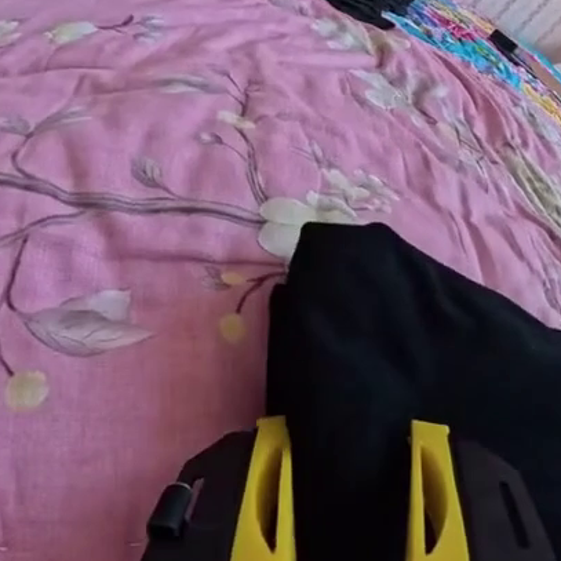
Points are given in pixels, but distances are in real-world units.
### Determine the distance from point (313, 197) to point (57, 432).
8.8 inches

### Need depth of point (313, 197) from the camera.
11.6 inches

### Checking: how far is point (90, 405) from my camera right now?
6.9 inches

